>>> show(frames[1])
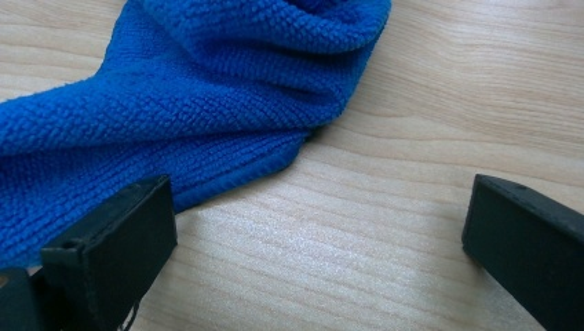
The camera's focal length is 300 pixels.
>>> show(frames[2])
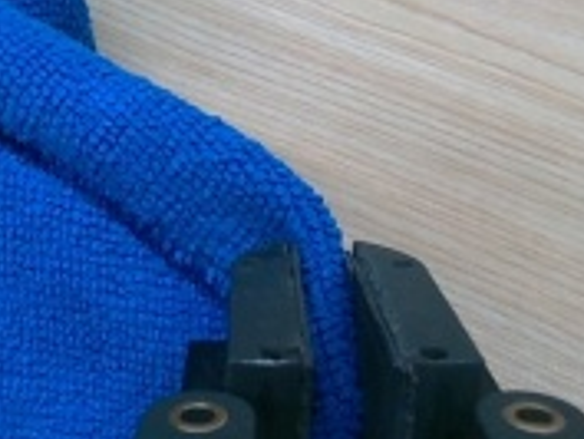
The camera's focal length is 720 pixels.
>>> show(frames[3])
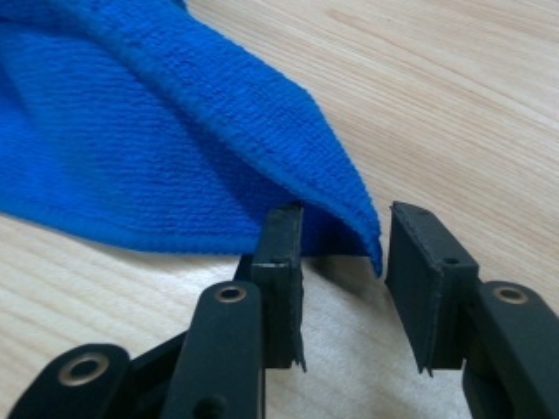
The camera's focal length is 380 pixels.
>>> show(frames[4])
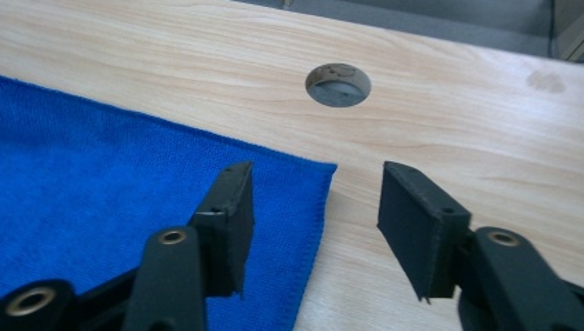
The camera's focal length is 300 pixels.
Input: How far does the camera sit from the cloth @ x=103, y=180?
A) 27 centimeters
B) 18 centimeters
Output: B)
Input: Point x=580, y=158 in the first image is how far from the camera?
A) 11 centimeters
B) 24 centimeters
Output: A)
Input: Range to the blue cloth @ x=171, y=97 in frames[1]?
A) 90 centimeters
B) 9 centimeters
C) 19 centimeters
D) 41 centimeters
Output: B)
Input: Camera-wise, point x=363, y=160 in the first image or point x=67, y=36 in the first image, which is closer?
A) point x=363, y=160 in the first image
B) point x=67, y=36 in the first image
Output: A)
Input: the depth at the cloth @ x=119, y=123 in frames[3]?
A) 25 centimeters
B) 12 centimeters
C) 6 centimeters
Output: B)
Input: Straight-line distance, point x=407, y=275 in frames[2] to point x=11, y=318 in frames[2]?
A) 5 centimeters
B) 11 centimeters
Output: A)
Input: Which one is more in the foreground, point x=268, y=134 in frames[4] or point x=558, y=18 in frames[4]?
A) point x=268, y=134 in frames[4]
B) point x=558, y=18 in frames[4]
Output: A)
